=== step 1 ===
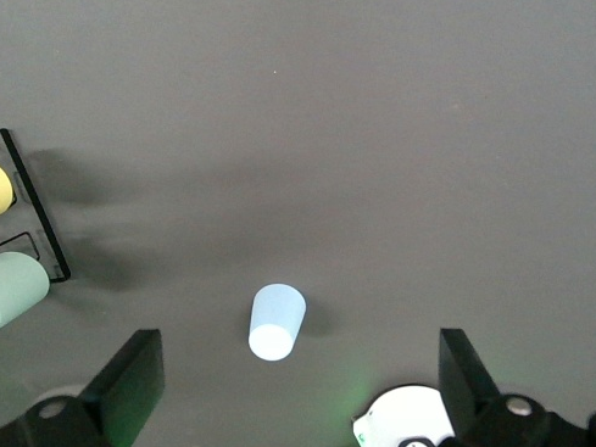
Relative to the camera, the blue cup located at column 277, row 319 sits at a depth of 60.0cm.
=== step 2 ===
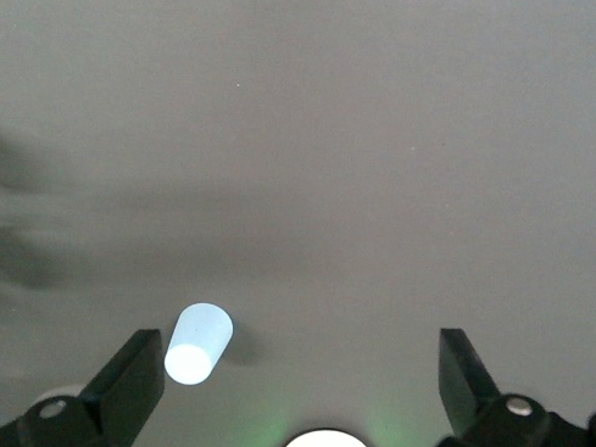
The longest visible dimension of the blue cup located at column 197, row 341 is 10.6cm.
